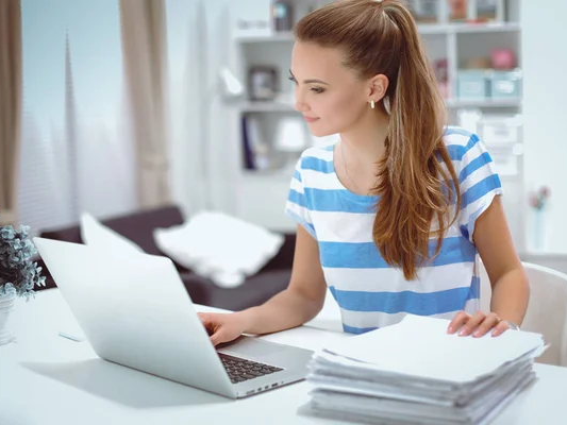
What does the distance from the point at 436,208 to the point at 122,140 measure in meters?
3.48

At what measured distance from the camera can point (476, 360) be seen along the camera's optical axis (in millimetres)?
1139

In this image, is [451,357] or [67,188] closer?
[451,357]

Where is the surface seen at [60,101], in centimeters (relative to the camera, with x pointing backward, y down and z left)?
(-403, -53, 106)

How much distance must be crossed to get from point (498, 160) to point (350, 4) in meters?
3.50

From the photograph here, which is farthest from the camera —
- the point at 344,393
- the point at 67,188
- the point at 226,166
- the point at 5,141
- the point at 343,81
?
the point at 226,166

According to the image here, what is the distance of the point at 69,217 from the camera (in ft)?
14.2

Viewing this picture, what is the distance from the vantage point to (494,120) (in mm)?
4993

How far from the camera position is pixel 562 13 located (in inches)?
180

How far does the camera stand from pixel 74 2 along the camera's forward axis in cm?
399

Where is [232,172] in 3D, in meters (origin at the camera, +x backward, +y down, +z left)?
(-5.42, -0.25, 0.33)

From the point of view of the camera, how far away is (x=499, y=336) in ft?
4.12

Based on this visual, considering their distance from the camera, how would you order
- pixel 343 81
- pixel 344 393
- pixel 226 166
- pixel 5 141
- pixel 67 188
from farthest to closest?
pixel 226 166 → pixel 67 188 → pixel 5 141 → pixel 343 81 → pixel 344 393

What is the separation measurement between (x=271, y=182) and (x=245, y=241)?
1081 mm

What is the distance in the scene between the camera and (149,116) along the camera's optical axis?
4979mm

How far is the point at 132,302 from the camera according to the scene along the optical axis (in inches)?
50.3

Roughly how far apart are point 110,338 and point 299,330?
40 cm

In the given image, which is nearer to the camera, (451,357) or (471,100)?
(451,357)

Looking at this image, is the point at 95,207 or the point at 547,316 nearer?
the point at 547,316

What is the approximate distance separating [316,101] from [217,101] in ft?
12.7

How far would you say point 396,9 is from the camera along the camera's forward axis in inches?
65.8

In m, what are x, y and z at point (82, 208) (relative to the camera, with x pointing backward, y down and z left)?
(-4.43, -0.02, 1.05)

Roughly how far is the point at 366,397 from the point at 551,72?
388 cm
